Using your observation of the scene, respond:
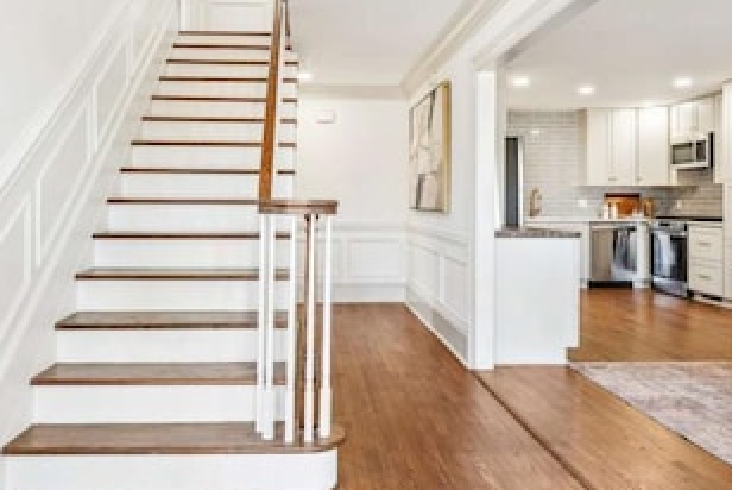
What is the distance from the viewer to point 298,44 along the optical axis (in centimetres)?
551

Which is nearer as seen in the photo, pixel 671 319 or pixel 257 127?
pixel 257 127

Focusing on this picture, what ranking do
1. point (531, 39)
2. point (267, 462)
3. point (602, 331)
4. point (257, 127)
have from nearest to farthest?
point (267, 462) < point (531, 39) < point (257, 127) < point (602, 331)

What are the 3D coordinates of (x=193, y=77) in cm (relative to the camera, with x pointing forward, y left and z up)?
(509, 130, 125)

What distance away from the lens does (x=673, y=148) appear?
8791mm

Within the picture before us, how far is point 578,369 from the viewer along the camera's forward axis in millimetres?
4651

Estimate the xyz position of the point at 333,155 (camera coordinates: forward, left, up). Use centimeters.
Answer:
(726, 36, 94)

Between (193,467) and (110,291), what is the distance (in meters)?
1.07

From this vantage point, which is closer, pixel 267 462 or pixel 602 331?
pixel 267 462

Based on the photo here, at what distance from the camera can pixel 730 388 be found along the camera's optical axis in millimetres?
4166

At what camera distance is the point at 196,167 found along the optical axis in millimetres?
4126

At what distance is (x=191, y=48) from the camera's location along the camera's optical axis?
558 cm

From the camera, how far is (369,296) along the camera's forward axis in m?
7.38

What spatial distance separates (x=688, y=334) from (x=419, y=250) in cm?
236

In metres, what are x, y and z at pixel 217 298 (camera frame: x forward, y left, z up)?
(3.23, 0.71, -0.25)

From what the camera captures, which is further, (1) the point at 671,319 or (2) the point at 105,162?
(1) the point at 671,319

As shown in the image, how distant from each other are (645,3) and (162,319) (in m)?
3.77

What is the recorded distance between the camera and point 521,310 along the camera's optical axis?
4828mm

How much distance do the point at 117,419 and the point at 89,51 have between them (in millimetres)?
1837

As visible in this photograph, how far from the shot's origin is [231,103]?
15.7 ft

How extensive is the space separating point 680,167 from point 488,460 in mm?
6761

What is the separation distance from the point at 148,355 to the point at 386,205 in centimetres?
462

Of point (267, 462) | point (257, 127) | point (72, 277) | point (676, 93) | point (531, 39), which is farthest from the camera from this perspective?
point (676, 93)
